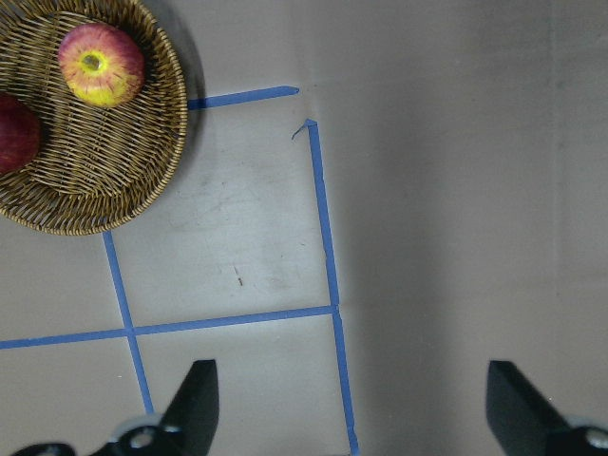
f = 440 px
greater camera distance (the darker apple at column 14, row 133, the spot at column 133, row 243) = The spot at column 133, row 243
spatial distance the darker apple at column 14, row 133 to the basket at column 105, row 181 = 9cm
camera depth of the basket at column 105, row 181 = 45cm
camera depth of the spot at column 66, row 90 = 43cm
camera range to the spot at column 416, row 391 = 50cm
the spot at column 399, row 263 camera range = 47cm
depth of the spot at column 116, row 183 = 45cm
